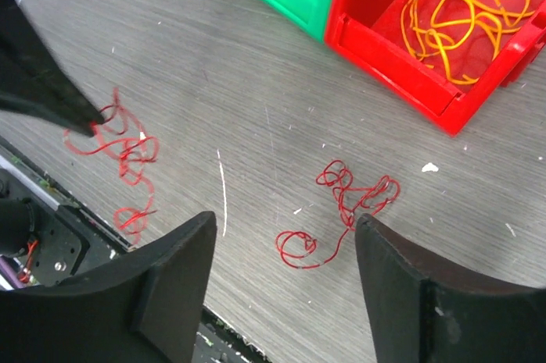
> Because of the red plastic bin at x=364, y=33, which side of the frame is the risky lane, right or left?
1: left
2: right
2
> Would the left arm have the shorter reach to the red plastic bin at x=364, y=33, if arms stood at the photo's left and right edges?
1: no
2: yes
1
